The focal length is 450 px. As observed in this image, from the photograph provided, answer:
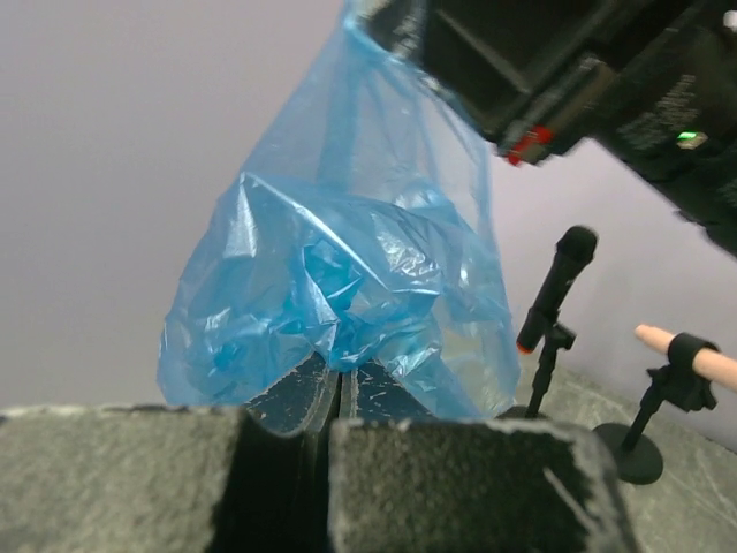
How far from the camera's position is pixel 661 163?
19.8 centimetres

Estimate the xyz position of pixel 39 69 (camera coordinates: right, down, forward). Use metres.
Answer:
(-0.334, -0.214, 0.454)

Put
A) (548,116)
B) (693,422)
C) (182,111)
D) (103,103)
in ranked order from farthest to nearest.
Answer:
(693,422) → (182,111) → (103,103) → (548,116)

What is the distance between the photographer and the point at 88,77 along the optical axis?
485mm

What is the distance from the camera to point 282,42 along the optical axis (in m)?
0.631

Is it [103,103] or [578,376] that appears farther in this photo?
[578,376]

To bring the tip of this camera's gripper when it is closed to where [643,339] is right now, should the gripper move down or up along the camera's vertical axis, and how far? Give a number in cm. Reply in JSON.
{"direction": "down", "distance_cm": 7.1}

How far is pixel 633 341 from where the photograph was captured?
83.0 cm

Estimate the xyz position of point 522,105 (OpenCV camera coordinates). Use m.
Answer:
(0.064, -0.072, 0.185)

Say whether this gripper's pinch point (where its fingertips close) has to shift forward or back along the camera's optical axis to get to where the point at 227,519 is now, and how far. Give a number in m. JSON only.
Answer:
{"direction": "back", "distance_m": 0.115}

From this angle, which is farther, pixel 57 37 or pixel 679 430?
pixel 679 430

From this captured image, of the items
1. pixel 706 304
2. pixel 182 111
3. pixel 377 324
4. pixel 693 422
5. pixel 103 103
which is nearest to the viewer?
pixel 377 324

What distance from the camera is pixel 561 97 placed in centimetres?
17.4

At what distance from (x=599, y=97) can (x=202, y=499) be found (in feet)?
0.620

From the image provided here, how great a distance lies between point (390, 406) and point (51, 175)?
566mm

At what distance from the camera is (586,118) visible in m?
0.176

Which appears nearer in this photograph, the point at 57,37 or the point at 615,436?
the point at 57,37

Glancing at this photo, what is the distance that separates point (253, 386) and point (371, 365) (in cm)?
4.6

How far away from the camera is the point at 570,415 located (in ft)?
2.609

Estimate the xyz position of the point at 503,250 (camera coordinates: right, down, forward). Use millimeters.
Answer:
(290, -61, 956)

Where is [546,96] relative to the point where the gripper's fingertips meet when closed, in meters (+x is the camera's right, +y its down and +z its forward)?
(0.077, -0.091, 0.029)

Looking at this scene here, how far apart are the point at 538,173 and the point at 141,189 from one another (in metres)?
0.674

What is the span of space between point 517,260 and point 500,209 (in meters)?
0.115

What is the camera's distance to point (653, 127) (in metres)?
0.184

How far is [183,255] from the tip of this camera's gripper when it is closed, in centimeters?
57.6

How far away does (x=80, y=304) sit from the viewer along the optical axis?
22.73 inches

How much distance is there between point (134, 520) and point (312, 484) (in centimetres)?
3.1
